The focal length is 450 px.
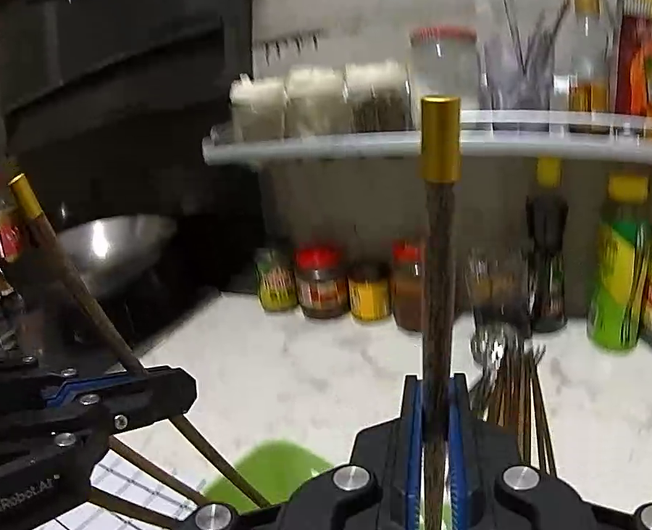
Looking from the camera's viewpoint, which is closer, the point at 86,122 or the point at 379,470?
the point at 379,470

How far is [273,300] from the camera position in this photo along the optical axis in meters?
0.758

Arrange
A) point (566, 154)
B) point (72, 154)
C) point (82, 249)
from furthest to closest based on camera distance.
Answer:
point (72, 154), point (82, 249), point (566, 154)

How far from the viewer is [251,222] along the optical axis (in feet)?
2.566

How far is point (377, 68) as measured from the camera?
0.535 metres

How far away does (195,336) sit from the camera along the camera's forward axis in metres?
0.724

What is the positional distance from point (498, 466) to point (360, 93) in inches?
21.52

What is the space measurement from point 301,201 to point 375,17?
1.048ft

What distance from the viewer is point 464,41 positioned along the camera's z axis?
48.1cm

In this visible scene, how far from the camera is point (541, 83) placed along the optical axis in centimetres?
45.9

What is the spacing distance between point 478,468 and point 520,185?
0.577 m

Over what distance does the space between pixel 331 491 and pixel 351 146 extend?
50.0cm

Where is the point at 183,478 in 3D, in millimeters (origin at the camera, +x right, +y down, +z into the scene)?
(-159, 214, 411)

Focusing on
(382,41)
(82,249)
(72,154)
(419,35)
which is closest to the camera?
(419,35)

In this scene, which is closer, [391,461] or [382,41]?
[391,461]

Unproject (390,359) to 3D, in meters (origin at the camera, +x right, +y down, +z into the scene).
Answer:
(0.085, 0.128, 0.591)

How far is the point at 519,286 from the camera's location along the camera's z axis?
0.571m

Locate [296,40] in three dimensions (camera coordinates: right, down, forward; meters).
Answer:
(-0.064, -0.359, 0.660)

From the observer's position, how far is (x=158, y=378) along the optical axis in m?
0.161

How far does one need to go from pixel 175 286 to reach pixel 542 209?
64.0 cm

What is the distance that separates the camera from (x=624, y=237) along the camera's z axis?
1.531 ft

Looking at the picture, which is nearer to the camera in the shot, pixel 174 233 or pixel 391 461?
pixel 391 461

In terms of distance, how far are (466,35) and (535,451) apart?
1.586ft
